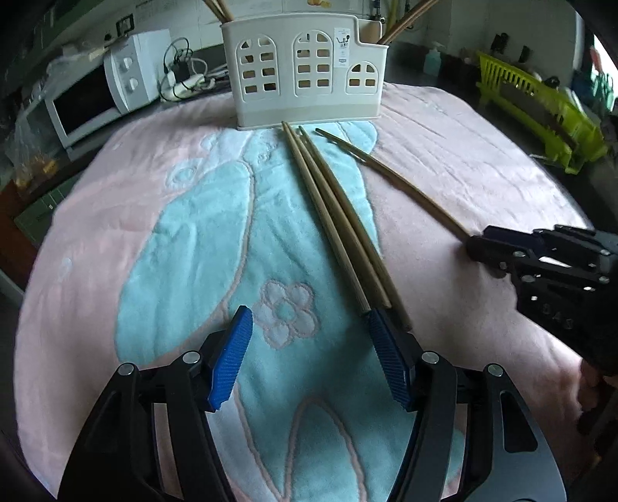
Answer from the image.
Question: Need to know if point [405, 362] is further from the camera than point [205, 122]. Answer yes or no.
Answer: no

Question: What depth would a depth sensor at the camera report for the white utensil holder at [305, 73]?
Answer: ~21.6 cm

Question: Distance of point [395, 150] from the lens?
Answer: ~22.6 cm

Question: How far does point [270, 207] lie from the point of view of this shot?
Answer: ~17.6 cm

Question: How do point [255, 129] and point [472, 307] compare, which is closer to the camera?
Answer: point [472, 307]

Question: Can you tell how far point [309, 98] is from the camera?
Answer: ~24.3 cm

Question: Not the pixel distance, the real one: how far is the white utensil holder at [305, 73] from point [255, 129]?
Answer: ~9.3 cm

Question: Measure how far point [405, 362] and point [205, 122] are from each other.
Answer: ~36.7 cm

